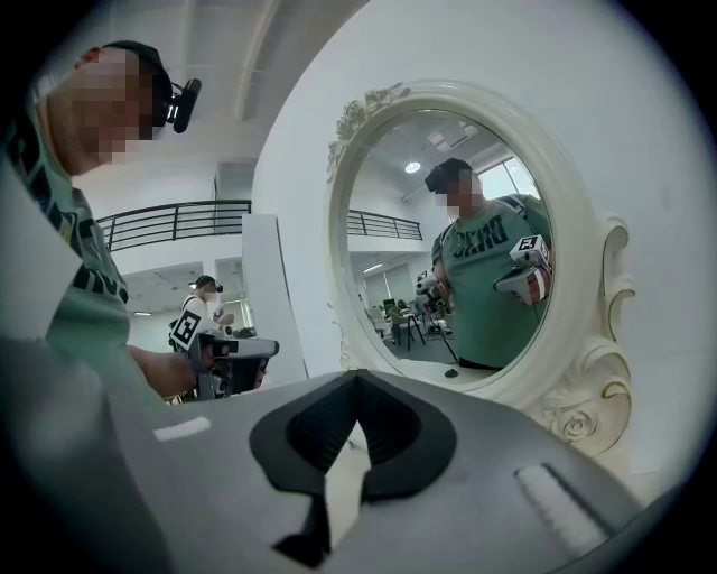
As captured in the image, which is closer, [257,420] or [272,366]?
[257,420]

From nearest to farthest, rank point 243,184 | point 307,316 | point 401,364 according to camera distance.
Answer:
point 401,364, point 307,316, point 243,184

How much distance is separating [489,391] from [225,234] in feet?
12.843

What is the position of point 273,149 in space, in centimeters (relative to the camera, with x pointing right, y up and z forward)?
(-69.2, 110.5, 106.9)

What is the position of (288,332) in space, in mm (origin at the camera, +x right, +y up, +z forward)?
(-464, -305, 1043)

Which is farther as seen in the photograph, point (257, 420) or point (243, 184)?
point (243, 184)

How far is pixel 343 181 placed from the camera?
400 mm

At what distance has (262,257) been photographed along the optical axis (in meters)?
1.034

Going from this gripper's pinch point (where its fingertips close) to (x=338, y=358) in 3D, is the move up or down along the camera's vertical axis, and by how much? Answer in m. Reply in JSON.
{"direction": "down", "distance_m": 0.207}

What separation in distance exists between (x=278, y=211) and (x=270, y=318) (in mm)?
717

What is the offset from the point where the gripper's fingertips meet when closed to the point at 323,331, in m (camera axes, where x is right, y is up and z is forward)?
(-0.140, -0.131, 0.560)

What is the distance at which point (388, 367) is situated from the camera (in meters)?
0.383

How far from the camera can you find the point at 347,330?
1.507 feet

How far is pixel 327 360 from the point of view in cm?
68.8

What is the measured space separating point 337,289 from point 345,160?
336 mm

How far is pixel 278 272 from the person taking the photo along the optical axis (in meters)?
1.080

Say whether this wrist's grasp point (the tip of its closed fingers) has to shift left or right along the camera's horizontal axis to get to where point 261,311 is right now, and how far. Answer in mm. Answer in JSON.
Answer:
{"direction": "left", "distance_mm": 603}

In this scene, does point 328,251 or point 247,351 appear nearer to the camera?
point 247,351

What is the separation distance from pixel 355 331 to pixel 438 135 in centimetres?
46.5

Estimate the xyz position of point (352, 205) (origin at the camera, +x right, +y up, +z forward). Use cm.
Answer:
(-1.9, 21.9, 43.8)

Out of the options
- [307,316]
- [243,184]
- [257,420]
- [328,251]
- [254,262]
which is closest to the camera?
[257,420]

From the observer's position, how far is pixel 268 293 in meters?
1.016

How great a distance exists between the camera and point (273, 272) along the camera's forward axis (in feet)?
3.481

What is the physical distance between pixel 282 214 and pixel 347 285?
780 mm

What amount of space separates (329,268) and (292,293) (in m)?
0.625

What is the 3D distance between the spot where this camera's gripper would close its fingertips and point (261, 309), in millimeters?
1057

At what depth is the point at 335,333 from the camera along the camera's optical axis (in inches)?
22.14
